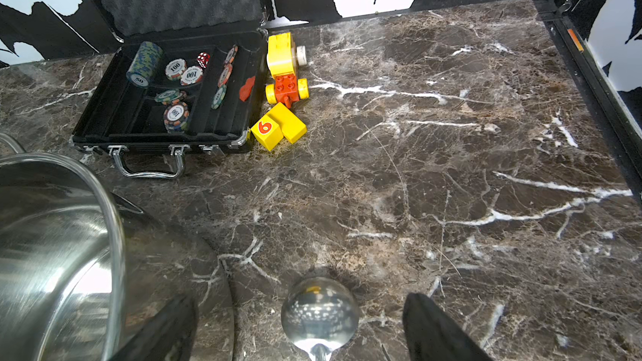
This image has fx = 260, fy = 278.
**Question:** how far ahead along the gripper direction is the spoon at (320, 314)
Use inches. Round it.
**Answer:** Approx. 3 inches

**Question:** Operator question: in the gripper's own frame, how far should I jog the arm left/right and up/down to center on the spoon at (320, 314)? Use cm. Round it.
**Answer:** 2 centimetres right, 13 centimetres down

